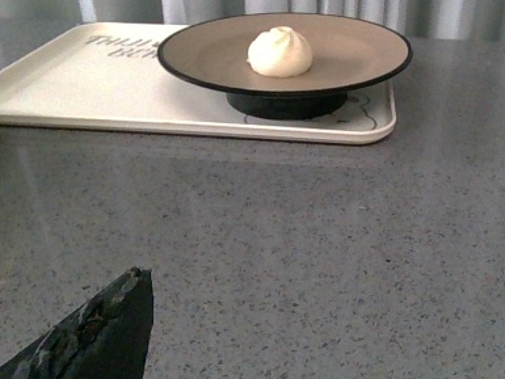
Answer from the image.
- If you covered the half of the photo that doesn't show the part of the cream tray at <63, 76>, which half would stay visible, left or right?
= left
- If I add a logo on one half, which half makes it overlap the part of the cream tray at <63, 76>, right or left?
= left
